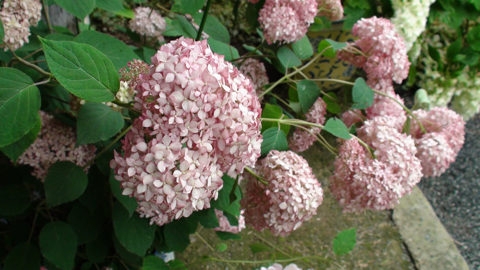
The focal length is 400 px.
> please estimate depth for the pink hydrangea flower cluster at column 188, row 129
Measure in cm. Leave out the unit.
41.4
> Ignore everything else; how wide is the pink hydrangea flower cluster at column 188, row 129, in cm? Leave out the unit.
17.2
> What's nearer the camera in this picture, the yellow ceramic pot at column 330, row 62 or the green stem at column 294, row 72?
green stem
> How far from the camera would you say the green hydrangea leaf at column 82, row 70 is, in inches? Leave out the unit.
16.6
